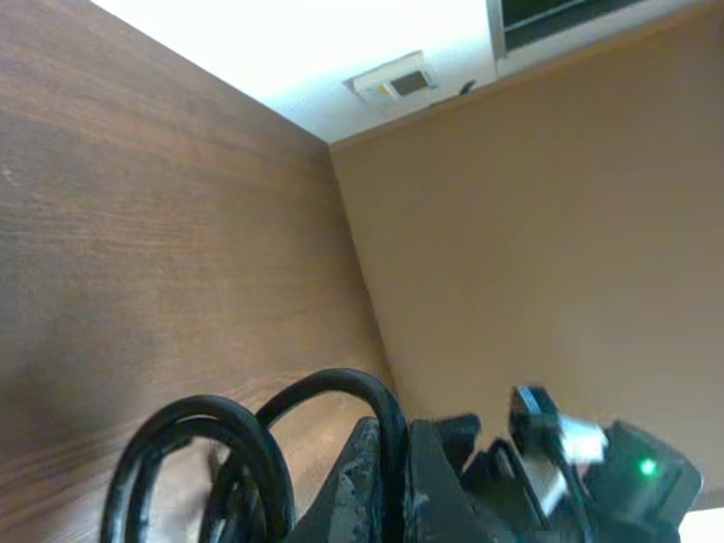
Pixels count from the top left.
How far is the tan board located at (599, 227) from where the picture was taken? Around 34.5 in.
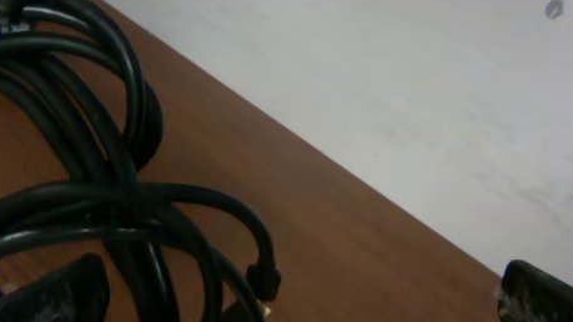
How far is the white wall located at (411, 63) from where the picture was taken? Around 20.0 in.
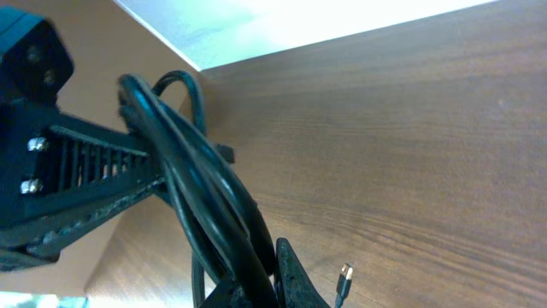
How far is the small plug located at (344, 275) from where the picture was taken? Around 14.8 in.
